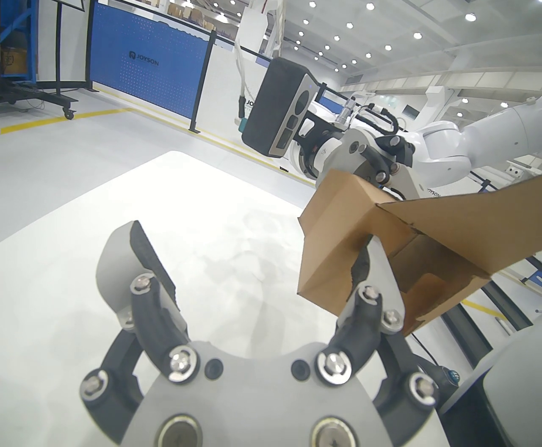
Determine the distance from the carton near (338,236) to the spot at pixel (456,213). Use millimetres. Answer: 56
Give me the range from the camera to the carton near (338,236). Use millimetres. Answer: 124
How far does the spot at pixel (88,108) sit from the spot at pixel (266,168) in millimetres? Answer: 2191
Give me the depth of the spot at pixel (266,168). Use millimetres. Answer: 2843
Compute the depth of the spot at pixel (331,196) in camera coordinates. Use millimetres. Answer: 167
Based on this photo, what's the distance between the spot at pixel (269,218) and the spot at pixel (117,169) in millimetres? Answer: 1481
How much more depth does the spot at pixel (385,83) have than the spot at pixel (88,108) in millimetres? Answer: 2809
